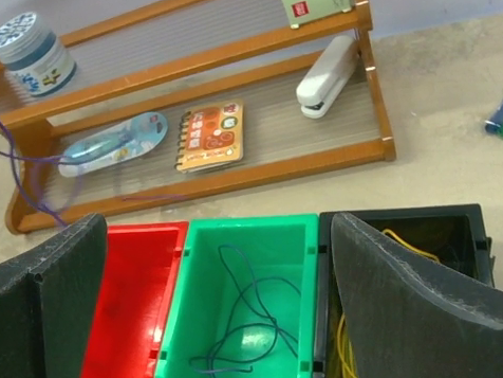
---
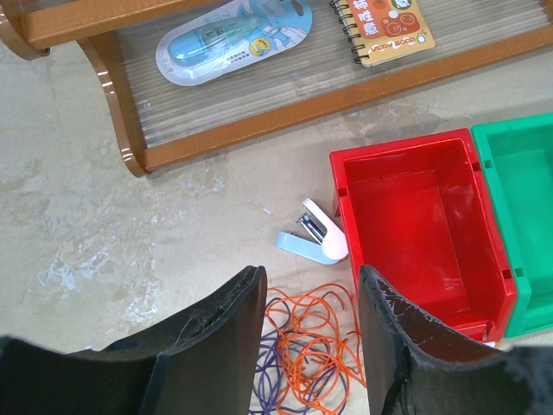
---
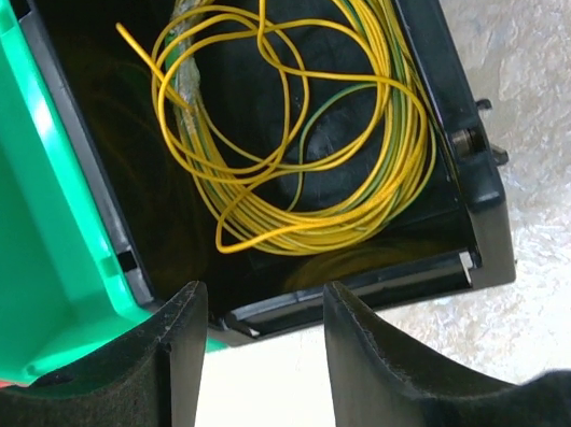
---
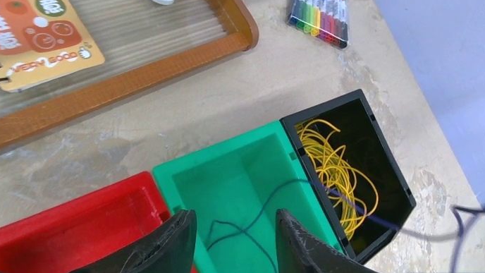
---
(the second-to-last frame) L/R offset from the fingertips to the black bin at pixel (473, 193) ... Right: 5.4 cm
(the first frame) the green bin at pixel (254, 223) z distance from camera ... 40.2 cm
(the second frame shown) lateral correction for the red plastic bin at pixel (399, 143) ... Right: 6.4 cm
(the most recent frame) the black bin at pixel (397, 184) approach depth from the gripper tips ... 12.4 cm
